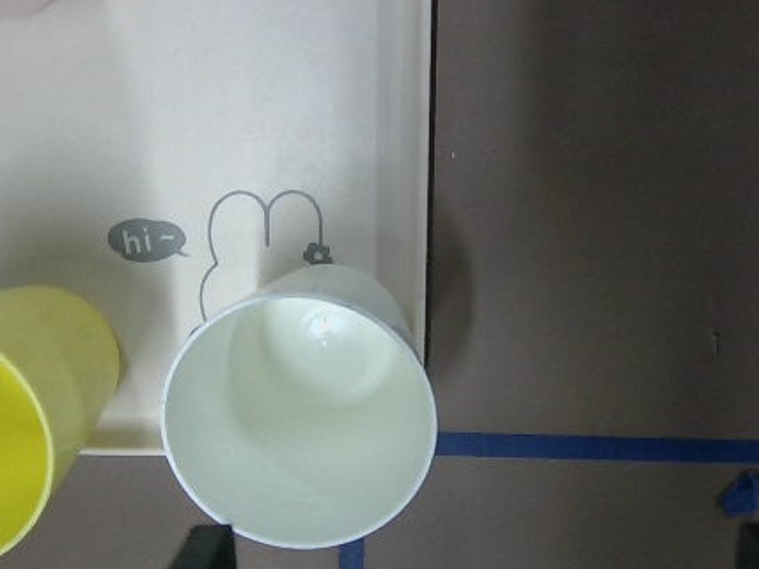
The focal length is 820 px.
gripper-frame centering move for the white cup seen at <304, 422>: Left: 6 cm, down: 2 cm
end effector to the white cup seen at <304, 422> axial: 14 cm
